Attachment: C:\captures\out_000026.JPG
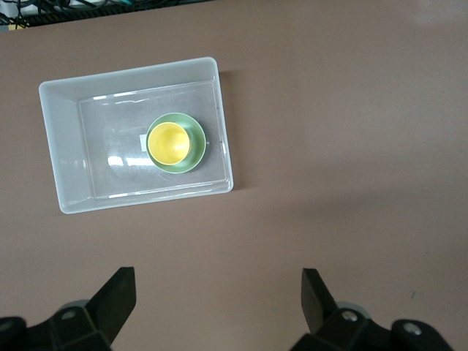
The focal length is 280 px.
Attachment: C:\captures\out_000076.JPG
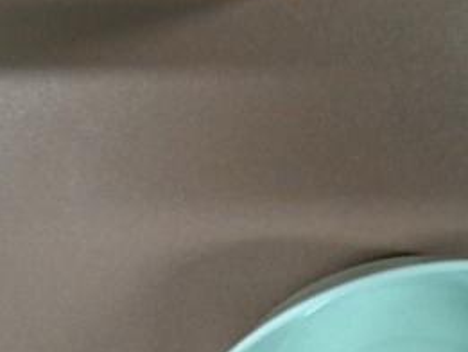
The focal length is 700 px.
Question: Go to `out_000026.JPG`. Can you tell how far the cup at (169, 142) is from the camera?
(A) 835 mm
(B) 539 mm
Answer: (B) 539 mm

